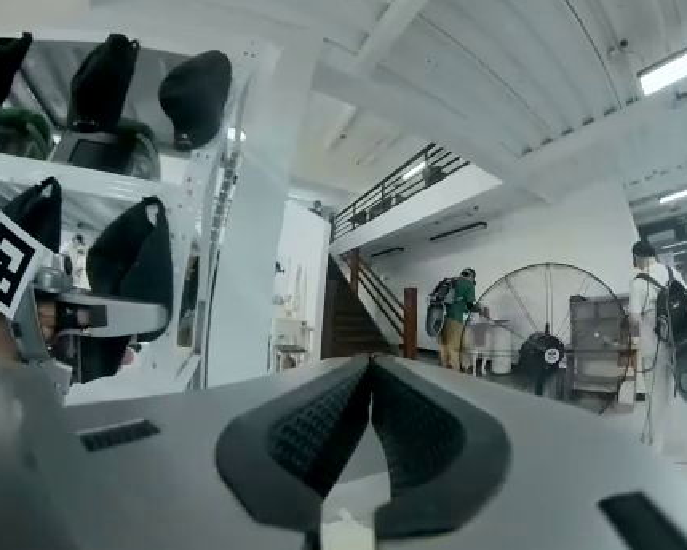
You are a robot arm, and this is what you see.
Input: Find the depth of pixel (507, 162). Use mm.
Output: 1910 mm.
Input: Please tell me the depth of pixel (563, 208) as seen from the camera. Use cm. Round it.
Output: 250 cm.
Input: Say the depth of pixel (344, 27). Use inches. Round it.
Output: 40 in.
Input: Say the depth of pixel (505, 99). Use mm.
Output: 1338 mm.
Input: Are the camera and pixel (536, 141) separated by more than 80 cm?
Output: Yep.
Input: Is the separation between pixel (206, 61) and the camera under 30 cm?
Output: Nope.
